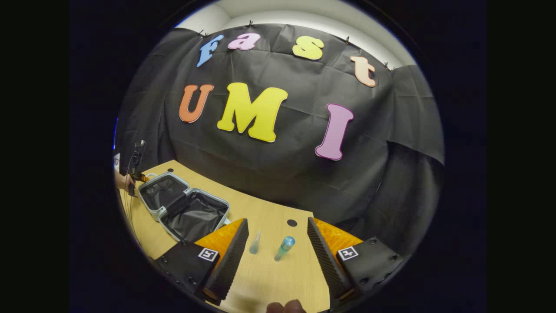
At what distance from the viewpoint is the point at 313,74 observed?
0.575m

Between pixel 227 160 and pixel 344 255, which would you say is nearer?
pixel 344 255

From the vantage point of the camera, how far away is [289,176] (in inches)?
30.44

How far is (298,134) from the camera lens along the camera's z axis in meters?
0.690

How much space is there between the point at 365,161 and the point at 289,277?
72.5 centimetres

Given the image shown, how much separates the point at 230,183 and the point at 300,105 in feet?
2.133

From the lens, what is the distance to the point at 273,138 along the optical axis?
28.32 inches

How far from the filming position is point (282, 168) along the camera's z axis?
2.501 ft

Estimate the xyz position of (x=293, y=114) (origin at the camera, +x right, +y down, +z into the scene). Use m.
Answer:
(0.084, -0.316, 0.665)

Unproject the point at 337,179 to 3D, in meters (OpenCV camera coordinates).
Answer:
(0.337, 0.062, 0.738)

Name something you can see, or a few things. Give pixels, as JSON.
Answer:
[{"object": "table", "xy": [269, 278]}, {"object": "open suitcase", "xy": [184, 208]}, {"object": "round cap", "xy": [289, 241]}]

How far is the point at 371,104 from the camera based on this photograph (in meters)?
0.573

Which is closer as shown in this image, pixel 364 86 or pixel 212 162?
pixel 364 86

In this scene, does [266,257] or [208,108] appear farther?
[208,108]

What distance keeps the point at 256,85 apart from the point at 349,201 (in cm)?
91.9

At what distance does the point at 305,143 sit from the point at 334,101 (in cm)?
30.1

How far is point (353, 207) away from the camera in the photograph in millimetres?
785

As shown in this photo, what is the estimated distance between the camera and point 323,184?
29.88 inches
